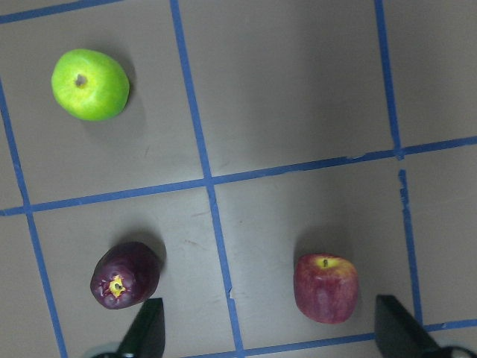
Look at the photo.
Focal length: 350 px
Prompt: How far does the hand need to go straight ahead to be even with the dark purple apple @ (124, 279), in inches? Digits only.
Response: 8.4

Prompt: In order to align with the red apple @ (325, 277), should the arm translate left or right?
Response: right

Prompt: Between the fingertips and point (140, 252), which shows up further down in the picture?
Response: The fingertips

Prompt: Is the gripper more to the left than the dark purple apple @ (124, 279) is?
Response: No

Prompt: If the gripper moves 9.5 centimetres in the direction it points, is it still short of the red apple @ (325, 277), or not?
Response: Yes

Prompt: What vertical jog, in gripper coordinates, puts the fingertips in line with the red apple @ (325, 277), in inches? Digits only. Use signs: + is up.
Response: -2.9

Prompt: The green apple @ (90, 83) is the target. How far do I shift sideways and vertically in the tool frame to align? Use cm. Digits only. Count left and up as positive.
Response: 17.1, 13.5

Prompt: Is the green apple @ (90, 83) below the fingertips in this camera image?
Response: No

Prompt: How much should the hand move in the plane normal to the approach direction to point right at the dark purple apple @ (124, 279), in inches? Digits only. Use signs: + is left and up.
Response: 5.6, -3.0

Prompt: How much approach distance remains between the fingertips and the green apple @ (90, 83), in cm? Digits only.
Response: 21.6

